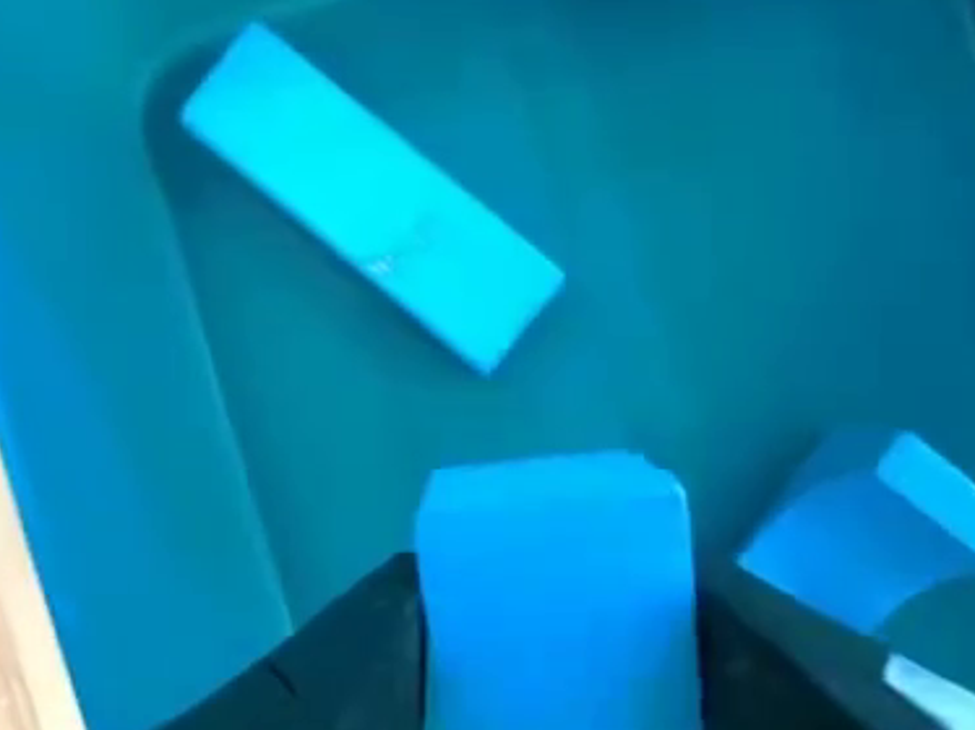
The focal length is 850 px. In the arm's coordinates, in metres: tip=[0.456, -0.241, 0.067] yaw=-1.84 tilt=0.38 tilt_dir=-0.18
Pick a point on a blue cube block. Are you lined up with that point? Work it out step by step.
Blue cube block: pixel (551, 533)
Spot straight below the gripper: (557, 585)
Gap right in the picture ~ -0.001 m
Gap up in the picture ~ 0.008 m
Picture right, in the arm's axes = (cos(yaw), sin(yaw)) = (cos(-1.84), sin(-1.84)) = (-0.266, -0.964)
Picture up, in the arm's axes = (-sin(yaw), cos(yaw)) = (0.964, -0.266)
Move = gap right * picture right + gap up * picture up = -0.001 * (-0.266, -0.964) + 0.008 * (0.964, -0.266) = (0.008, -0.001) m
Target = tip + move = (0.456, -0.241) + (0.008, -0.001) = (0.464, -0.242) m
Length of the move = sqrt(0.008**2 + (-0.001)**2) = 0.008 m
Lined up (within 0.02 m)? 0.008 < 0.02, so yes
